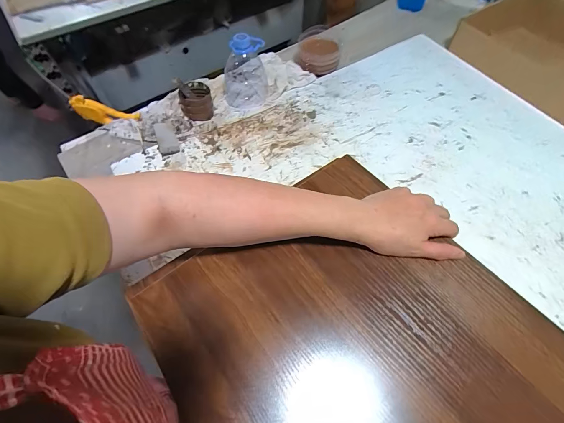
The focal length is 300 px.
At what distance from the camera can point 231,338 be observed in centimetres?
29.7

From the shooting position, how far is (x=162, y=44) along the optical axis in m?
1.574

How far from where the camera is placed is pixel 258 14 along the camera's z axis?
5.707ft

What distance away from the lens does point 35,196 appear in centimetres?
19.7

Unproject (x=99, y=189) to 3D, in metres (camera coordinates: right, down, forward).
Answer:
(-0.145, -0.018, 0.238)

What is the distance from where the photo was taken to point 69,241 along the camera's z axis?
0.198 meters

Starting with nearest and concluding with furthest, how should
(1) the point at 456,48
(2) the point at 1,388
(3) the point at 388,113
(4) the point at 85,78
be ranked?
(2) the point at 1,388, (3) the point at 388,113, (1) the point at 456,48, (4) the point at 85,78

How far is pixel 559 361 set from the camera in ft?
0.945

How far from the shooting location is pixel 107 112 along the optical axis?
2.141 ft

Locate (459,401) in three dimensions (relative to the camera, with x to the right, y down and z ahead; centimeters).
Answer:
(16.1, 17.3, 27.2)

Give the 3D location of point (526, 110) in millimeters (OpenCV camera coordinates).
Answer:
(540, -223, 664)

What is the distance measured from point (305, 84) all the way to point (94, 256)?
61.3cm

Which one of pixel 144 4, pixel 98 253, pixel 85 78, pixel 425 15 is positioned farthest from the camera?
pixel 85 78

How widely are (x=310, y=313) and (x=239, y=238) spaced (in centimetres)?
10.8

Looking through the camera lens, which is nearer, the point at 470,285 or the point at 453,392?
the point at 453,392

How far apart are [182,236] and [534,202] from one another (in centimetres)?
59.5

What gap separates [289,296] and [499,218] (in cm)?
42.0

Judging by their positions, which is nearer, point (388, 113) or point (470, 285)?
point (470, 285)

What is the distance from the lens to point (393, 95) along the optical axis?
26.60 inches

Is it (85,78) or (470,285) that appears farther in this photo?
(85,78)

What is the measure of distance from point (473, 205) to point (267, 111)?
44.3 cm

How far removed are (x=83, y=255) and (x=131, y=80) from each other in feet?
5.569

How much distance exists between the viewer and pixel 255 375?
0.919ft
